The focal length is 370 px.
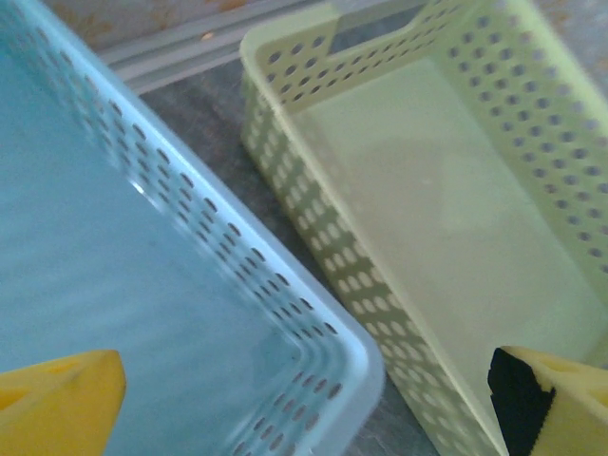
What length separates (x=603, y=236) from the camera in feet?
0.903

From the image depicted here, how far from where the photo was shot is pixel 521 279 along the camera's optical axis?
0.927ft

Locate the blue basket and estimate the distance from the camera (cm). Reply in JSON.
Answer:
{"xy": [313, 313], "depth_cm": 16.3}

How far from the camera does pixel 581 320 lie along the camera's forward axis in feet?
0.946

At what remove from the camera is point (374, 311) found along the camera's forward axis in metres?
0.198

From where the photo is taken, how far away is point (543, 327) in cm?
27.6

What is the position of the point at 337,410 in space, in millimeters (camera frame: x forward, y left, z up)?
(140, -14, -69)

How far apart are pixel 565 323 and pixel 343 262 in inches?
8.10

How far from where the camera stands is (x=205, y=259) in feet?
0.732

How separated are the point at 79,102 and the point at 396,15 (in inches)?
10.74

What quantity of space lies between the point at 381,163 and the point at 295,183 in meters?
0.102

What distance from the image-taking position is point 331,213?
0.598 ft

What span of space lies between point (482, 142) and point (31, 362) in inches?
13.52

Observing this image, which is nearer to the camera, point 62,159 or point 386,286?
point 386,286

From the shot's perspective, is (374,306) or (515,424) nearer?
(515,424)

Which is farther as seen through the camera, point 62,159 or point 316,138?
point 316,138

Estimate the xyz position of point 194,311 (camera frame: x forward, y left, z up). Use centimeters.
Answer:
(21.4, 6.0, -4.7)

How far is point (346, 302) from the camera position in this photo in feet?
0.752
